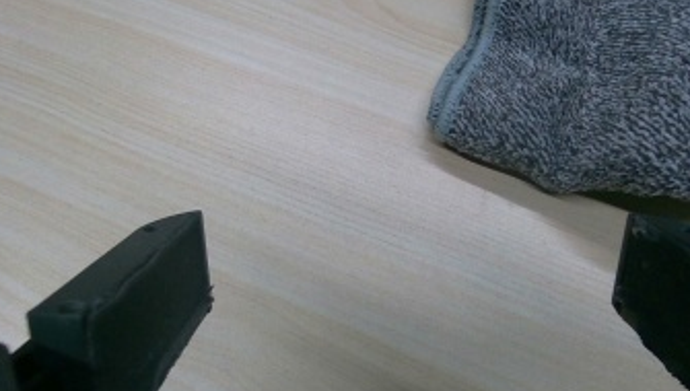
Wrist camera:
Check which of pixel column 684, row 151 and pixel column 392, row 132 is farther from the camera.
pixel column 392, row 132

Compare the depth of pixel column 598, row 340 and pixel column 46, row 122; which is closer to the camera?
pixel column 598, row 340

What depth does the camera see pixel column 62, row 145 at? (Unit: centimetres) A rough figure will do. Digits only.
18

Seen from the camera, which is farther off, pixel column 52, row 91 or pixel column 235, row 223?
pixel column 52, row 91

